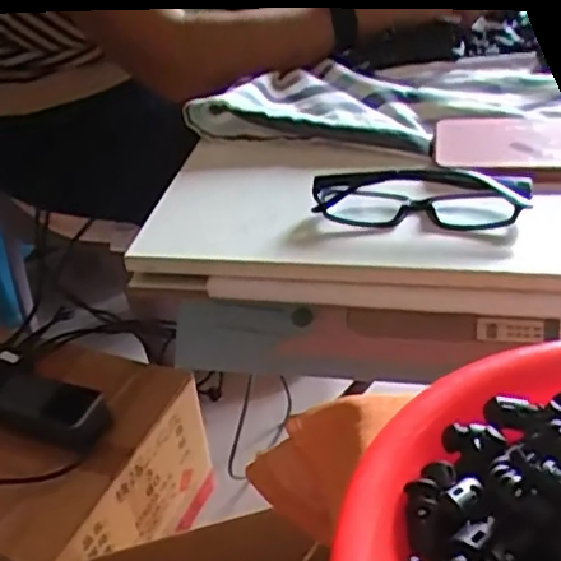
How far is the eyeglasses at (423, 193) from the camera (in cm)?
47.2
